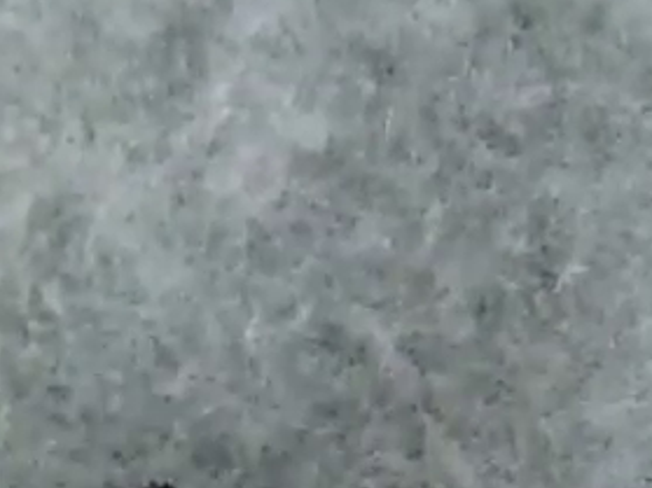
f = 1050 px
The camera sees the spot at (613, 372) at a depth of 149 millimetres.
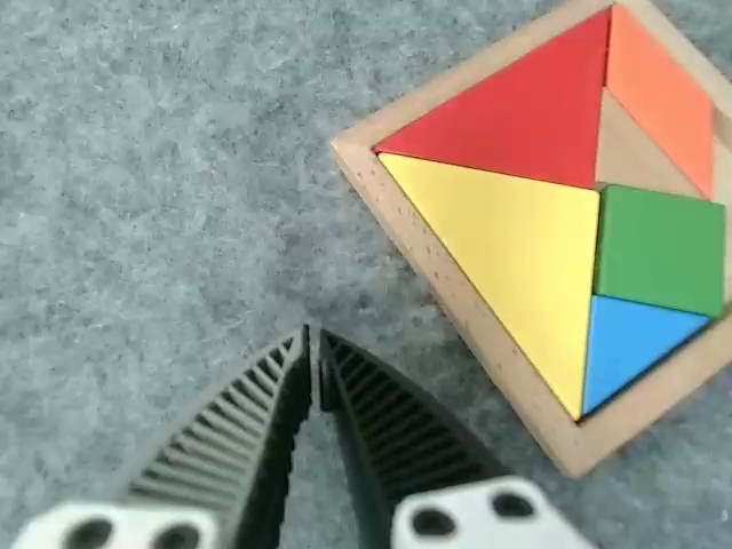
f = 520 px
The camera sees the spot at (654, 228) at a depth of 153 millimetres.
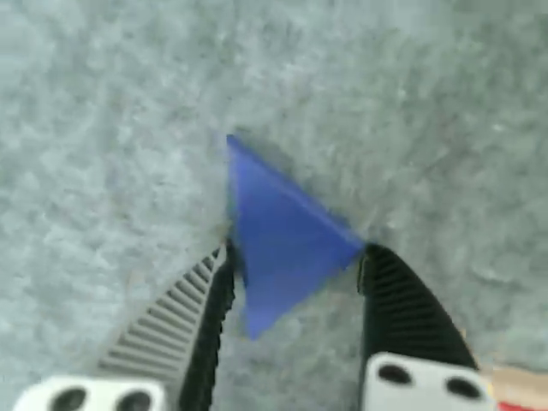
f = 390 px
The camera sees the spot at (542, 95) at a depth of 100 millimetres.
